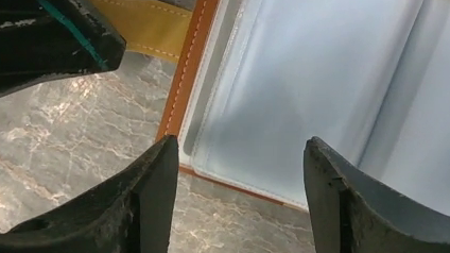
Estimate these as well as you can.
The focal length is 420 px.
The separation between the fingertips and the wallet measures 3.0 inches.
